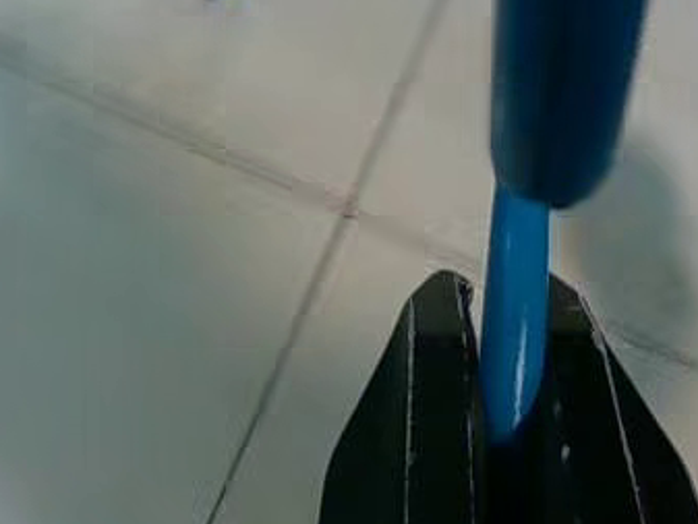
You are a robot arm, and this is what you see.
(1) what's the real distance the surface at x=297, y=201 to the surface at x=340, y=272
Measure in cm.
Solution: 7.3
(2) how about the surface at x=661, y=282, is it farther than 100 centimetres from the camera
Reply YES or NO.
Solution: NO
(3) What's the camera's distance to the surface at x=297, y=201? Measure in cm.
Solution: 74.0
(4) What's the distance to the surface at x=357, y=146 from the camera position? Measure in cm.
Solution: 75.1
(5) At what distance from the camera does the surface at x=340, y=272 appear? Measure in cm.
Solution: 73.1
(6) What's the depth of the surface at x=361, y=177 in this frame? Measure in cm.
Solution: 74.7
